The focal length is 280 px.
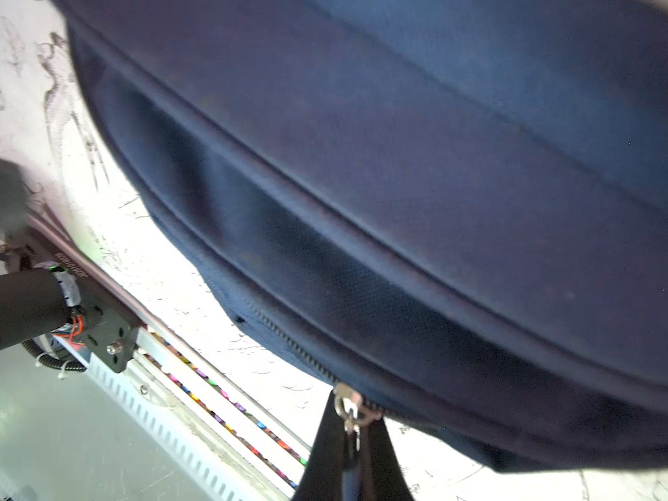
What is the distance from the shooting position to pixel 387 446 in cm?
6.9

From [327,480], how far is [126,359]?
32.7 cm

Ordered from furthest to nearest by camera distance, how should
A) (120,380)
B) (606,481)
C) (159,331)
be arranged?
(120,380)
(159,331)
(606,481)

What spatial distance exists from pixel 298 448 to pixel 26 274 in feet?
0.98

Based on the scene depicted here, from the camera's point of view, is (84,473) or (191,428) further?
(84,473)

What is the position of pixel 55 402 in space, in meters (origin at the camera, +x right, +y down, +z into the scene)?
(-0.364, 0.186, 0.395)

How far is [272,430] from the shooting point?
256mm

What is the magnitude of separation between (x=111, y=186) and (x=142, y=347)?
0.501 ft

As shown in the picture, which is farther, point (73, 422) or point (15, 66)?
point (73, 422)

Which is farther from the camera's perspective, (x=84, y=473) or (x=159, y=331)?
(x=84, y=473)

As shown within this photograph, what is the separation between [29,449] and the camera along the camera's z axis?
0.45m

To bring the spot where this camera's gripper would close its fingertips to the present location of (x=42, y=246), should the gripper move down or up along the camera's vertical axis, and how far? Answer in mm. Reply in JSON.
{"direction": "up", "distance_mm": 53}

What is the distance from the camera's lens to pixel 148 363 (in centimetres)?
30.4

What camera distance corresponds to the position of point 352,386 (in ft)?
0.26

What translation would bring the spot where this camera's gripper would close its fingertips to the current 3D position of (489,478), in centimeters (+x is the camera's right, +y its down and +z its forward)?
(10.1, 9.5, 9.2)

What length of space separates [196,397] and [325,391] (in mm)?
146

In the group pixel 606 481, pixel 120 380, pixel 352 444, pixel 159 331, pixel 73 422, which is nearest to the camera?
pixel 352 444

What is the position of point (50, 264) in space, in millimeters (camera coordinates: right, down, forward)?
(-296, 13, 312)

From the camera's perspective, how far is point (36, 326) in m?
0.28

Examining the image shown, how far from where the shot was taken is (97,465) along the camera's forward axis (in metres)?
0.38

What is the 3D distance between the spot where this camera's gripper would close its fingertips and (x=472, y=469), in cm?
16.0

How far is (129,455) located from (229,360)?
220 mm

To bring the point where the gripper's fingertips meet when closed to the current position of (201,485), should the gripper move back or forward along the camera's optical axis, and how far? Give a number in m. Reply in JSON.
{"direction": "forward", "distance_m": 0.212}

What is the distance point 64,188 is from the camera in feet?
0.98

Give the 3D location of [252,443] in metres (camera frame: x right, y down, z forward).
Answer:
(-0.074, 0.167, 0.269)

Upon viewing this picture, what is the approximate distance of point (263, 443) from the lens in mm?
264

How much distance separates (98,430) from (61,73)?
373 mm
